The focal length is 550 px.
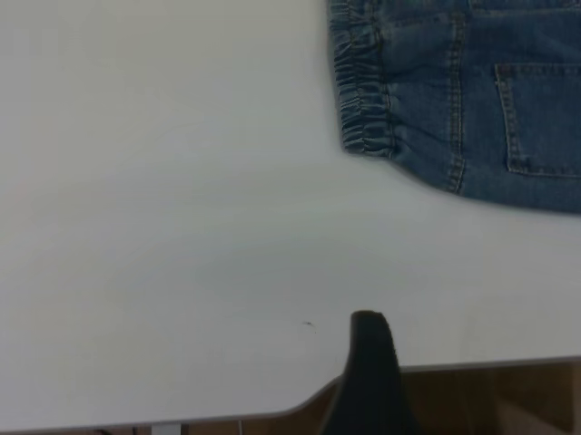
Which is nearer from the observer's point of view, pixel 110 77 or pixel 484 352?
pixel 484 352

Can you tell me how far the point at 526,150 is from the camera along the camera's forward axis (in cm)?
44.2

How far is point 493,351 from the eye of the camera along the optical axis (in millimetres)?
365

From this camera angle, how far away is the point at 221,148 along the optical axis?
46.4cm

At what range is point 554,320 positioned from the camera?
14.81 inches

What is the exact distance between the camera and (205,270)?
401 millimetres

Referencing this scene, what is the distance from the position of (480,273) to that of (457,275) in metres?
0.017

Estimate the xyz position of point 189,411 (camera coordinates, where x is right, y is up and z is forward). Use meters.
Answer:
(-0.066, -0.116, 0.346)

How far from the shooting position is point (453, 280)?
0.394 m

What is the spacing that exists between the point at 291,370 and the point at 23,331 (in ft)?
0.601

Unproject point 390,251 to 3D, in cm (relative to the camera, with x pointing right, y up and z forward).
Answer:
(6.9, -2.0, 40.8)

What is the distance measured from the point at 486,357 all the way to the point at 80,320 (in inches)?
10.67

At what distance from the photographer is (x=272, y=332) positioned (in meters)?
0.374

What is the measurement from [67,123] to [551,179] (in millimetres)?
398

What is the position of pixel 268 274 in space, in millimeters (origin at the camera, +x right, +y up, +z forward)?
(-21, -36, 399)

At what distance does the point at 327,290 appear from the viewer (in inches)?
15.40

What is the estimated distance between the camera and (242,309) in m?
0.384

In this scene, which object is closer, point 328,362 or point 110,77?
point 328,362

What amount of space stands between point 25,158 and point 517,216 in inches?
15.47

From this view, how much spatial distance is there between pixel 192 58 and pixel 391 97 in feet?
0.629
